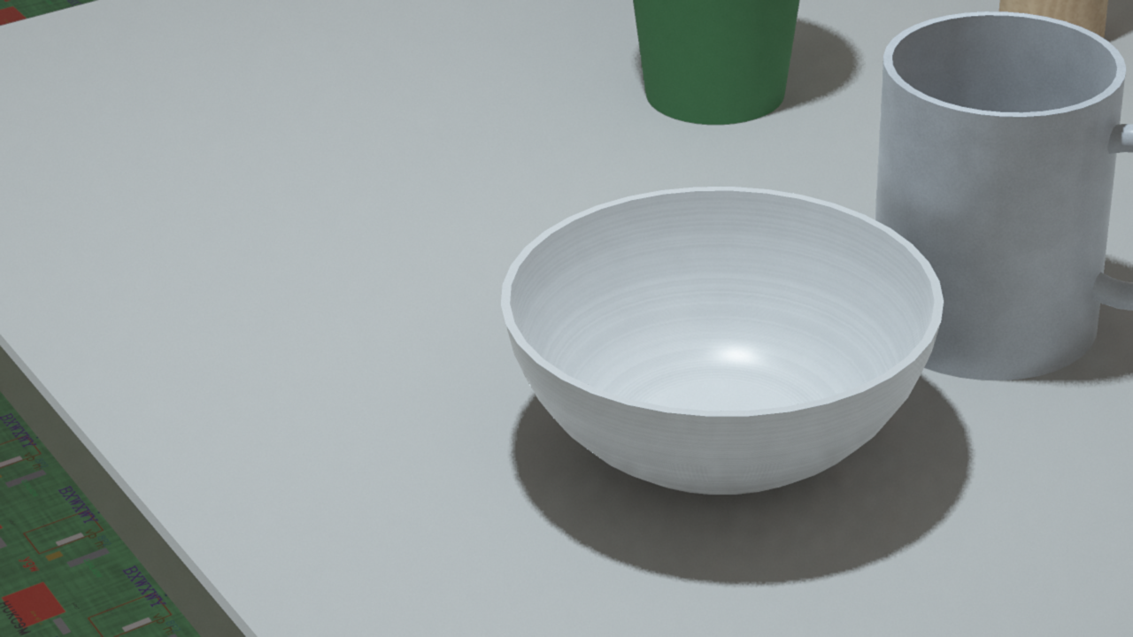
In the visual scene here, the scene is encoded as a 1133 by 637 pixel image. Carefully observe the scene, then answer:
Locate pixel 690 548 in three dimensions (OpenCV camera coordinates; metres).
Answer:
(0.040, 0.074, 0.782)

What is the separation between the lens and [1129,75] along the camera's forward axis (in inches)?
41.90

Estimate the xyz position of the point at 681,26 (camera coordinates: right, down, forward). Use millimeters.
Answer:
(48, -121, 1007)

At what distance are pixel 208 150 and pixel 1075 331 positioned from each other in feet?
1.235

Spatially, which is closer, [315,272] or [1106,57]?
[1106,57]

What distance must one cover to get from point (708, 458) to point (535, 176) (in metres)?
0.267

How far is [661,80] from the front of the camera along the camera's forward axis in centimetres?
103.1

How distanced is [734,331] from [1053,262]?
115 mm

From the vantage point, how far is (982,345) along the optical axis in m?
0.854

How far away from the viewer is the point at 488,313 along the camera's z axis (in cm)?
90.7

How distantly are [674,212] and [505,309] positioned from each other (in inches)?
3.76

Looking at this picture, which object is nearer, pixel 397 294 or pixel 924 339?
pixel 924 339

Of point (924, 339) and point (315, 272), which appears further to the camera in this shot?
point (315, 272)

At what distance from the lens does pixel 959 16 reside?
34.39 inches

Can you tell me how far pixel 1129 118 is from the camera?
40.53 inches

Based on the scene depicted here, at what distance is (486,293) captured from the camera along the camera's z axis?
0.920 m

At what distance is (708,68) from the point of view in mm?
1015
